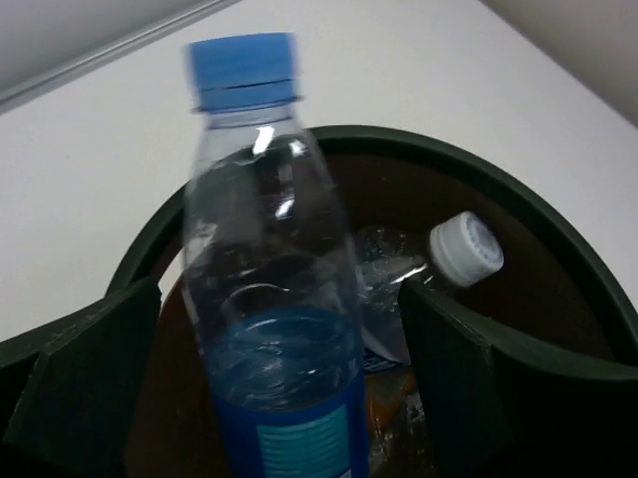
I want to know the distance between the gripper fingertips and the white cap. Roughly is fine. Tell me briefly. Roughly 3 in.
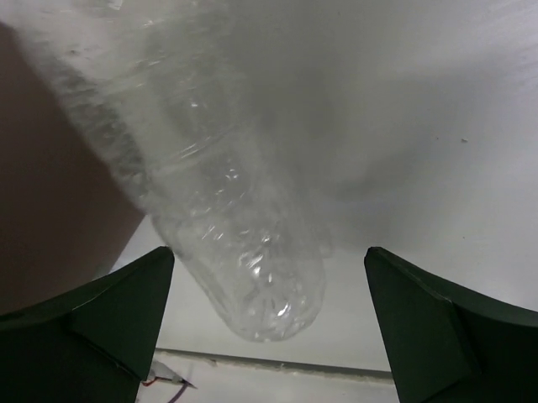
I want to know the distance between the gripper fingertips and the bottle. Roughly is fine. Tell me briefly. Roughly 4 in.
